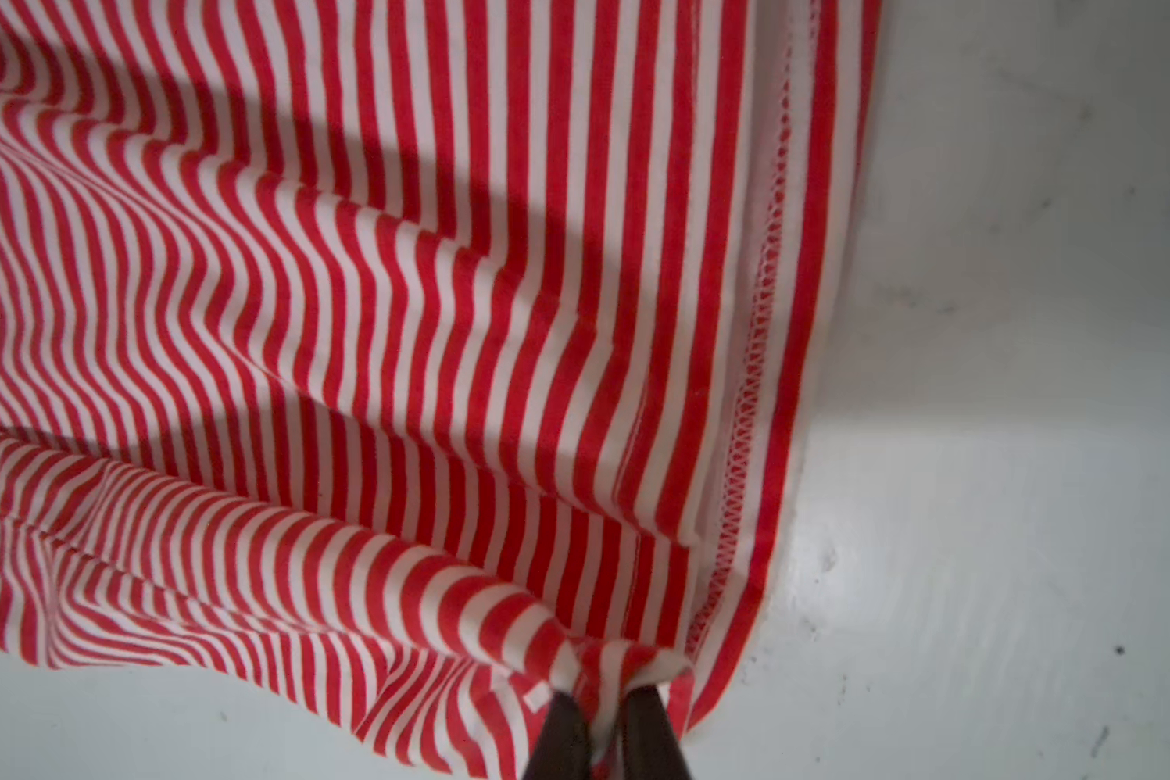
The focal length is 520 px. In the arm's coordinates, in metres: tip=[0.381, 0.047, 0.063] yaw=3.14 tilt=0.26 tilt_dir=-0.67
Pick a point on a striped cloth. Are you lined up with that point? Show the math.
Striped cloth: pixel (338, 264)
Where the gripper would land: (632, 552)
Offset right in the picture: about -0.077 m
Offset up in the picture: about 0.068 m
Picture right, in the arm's axes = (cos(yaw), sin(yaw)) = (cos(3.14), sin(3.14)) = (-1.000, 0.002)
Picture up, in the arm's axes = (-sin(yaw), cos(yaw)) = (-0.002, -1.000)
Move = offset right * picture right + offset up * picture up = -0.077 * (-1.000, 0.002) + 0.068 * (-0.002, -1.000) = (0.077, -0.068) m
Target = tip + move = (0.381, 0.047) + (0.077, -0.068) = (0.458, -0.021) m
Length of the move = sqrt(0.077^2 + (-0.068)^2) = 0.103 m
Lined up (within 0.02 m)? 0.103 >= 0.02, so no
